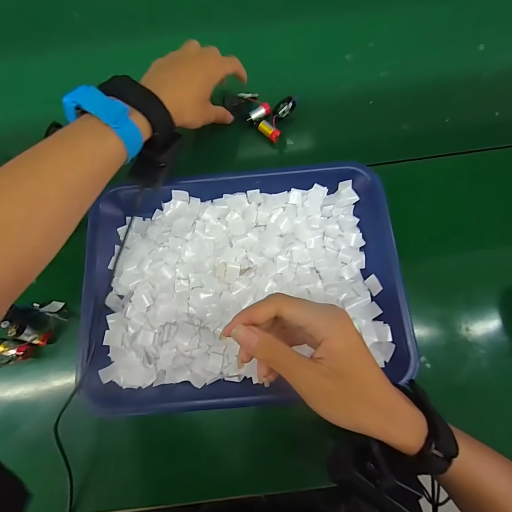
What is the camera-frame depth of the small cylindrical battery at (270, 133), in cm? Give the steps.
Edges: (258, 124), (278, 139)
Actual span across the line of sight ≈ 3.3 cm
Apparent span = √((278 − 258)² + (139 − 124)²) = 25 px
Focal length ≈ 280 px
Distance = focal length × actual span ÷ apparent span = 280 × 3.3 ÷ 25 = 37.0 cm
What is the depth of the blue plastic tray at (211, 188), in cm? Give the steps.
Edges: (81, 291), (405, 291)
Actual span across the line of sight ≈ 35.9 cm
Apparent span = 405 − 81 = 324 px
Distance = focal length × actual span ÷ apparent span = 280 × 35.9 ÷ 324 = 31.0 cm
